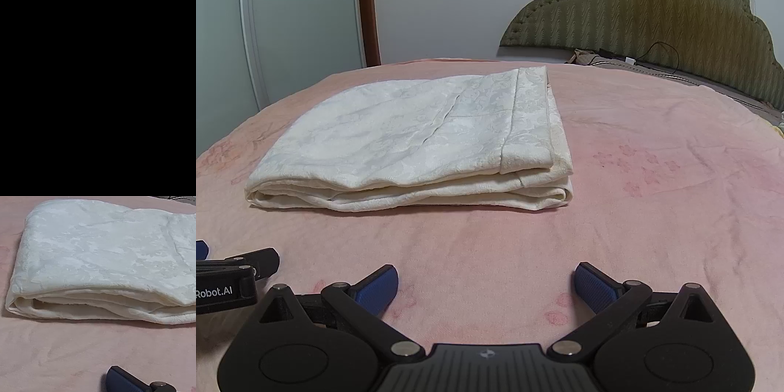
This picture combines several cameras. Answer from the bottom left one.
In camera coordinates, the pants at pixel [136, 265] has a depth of 240 millimetres.
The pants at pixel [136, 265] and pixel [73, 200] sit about 143 millimetres from each other.
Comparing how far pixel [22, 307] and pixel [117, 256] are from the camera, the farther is pixel [117, 256].
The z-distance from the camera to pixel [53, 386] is 140 millimetres.
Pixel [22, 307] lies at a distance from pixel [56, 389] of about 71 millimetres.
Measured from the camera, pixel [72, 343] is 173 millimetres away.
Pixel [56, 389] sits 138 millimetres from the camera.
